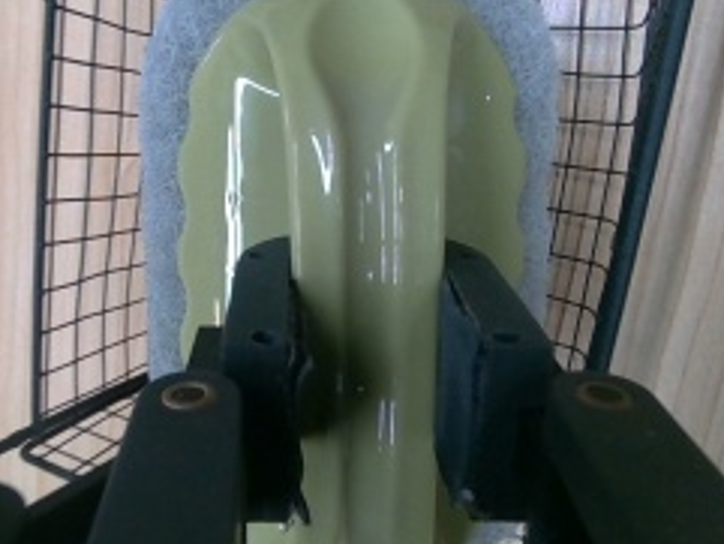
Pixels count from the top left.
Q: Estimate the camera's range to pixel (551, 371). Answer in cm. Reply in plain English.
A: The z-distance from the camera to pixel (551, 371) is 8.0 cm.
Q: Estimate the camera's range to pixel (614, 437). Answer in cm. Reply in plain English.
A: The z-distance from the camera to pixel (614, 437) is 6.8 cm.
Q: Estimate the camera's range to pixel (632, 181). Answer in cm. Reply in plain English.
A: The z-distance from the camera to pixel (632, 181) is 11.5 cm.
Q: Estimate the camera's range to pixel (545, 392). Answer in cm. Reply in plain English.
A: The z-distance from the camera to pixel (545, 392) is 7.8 cm.
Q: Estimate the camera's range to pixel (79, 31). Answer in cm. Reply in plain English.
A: The z-distance from the camera to pixel (79, 31) is 25.3 cm.
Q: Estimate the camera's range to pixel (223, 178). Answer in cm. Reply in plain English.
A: The z-distance from the camera to pixel (223, 178) is 10.4 cm.
